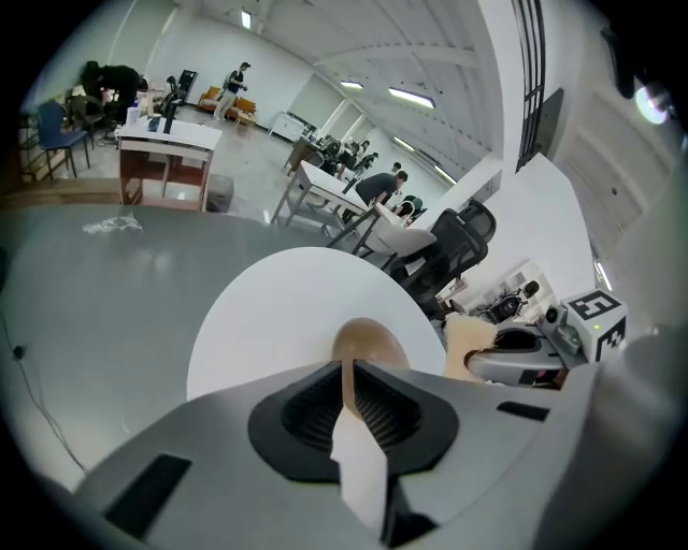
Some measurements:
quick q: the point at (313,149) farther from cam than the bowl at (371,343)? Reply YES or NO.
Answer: YES
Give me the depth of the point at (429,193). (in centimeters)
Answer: About 438 centimeters
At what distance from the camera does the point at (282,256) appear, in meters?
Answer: About 0.25 meters
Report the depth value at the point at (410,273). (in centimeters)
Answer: About 112 centimeters
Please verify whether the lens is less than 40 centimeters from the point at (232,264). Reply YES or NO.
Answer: NO
